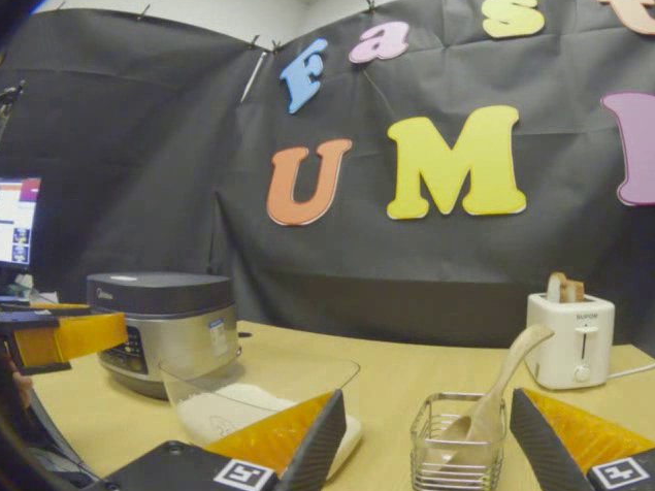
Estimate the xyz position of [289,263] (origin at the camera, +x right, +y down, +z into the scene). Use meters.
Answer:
(-0.127, 0.063, 1.115)

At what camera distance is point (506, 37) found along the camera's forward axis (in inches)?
29.60

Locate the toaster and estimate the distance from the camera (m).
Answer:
(571, 339), 0.396 m

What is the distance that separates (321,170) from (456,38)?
0.690 metres

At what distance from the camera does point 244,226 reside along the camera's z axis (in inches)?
51.30

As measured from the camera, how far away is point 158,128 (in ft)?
4.322

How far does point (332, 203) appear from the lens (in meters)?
1.061

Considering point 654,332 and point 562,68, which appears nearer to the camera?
point 654,332

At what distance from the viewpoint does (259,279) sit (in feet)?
3.998

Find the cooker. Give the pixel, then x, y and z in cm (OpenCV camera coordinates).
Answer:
[165, 329], at (-25.2, 13.1, 45.3)

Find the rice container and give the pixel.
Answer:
(261, 401)

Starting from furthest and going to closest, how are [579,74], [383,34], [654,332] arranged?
[383,34] → [579,74] → [654,332]

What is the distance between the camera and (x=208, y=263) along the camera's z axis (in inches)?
59.29

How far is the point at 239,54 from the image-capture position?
1560 mm

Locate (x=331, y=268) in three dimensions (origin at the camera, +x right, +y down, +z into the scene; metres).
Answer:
(0.012, 0.075, 0.999)

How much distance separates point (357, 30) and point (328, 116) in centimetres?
53.9

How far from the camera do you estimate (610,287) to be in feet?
1.764

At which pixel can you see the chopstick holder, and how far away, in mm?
(457,449), 187 mm

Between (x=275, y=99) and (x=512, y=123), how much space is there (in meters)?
1.110

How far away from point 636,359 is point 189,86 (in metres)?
1.999

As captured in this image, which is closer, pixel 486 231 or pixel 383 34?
pixel 486 231
